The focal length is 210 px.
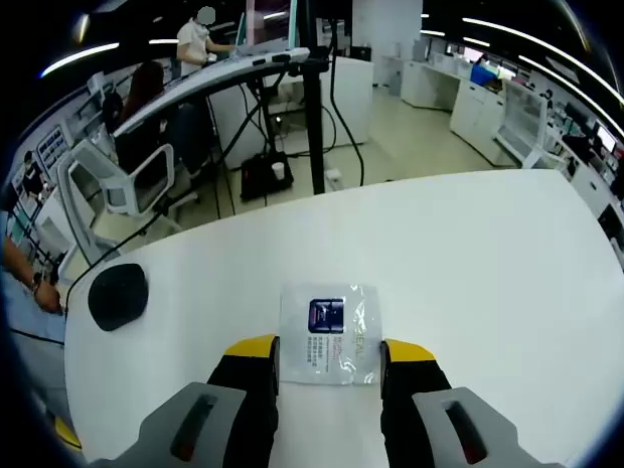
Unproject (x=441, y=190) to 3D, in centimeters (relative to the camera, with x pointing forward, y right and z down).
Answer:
(20.5, 14.5, -5.1)

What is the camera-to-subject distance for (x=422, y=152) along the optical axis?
5.251 ft

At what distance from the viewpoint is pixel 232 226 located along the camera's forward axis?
0.191m

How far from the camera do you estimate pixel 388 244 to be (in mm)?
167

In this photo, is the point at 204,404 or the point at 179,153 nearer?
the point at 204,404

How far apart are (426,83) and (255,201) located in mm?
2778

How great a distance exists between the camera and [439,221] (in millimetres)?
178

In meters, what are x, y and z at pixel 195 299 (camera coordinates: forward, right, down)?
(0.147, -0.094, 0.051)

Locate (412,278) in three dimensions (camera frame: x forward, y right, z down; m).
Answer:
(0.146, 0.075, 0.033)

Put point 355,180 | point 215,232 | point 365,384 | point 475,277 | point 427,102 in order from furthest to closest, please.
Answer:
point 427,102 > point 355,180 > point 215,232 > point 475,277 > point 365,384

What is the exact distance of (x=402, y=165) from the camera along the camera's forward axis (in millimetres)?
1471

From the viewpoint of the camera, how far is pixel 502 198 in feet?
0.643

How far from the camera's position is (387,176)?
1.389 meters

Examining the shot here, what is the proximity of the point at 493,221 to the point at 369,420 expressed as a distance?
8.95 inches

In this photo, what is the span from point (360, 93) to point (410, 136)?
81.8 cm

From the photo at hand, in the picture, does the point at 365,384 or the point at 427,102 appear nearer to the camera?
the point at 365,384

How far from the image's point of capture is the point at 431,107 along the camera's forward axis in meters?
2.354

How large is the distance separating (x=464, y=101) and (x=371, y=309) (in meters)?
2.528

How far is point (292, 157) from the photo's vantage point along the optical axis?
157.8 centimetres

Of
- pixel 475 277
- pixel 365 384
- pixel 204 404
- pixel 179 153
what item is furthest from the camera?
pixel 179 153

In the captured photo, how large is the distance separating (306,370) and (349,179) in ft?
4.489

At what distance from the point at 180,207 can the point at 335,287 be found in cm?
162.2

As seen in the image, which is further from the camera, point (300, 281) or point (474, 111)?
point (474, 111)
